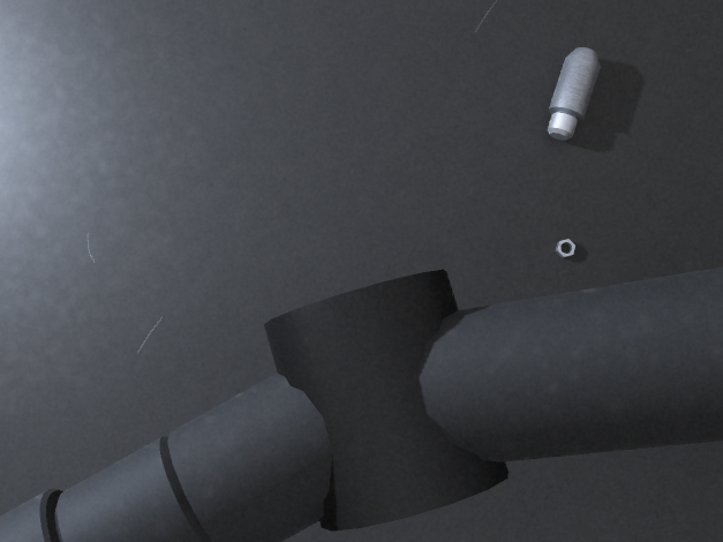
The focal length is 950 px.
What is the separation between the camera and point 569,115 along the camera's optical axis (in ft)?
1.825

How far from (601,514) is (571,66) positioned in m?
0.259

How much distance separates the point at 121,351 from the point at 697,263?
0.340 m

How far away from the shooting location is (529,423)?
11.22 inches

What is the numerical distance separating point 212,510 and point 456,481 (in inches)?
3.01

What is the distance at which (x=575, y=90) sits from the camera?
1.822 ft

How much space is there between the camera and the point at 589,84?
1.832ft

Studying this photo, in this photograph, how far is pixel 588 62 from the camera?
55.8 centimetres

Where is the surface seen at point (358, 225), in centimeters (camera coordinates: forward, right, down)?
(56.1, -0.2, -2.7)

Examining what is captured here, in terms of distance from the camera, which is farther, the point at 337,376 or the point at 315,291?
the point at 315,291

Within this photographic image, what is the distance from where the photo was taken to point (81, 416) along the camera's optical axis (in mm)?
541

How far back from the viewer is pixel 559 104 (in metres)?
0.556

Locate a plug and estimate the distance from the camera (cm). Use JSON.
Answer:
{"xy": [573, 92], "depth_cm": 55.5}

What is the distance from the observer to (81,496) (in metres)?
0.307

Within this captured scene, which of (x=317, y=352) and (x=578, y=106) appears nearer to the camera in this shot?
(x=317, y=352)

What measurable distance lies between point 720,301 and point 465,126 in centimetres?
32.0

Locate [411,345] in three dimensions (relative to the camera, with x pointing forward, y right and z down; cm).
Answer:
(29.7, 1.5, 2.3)
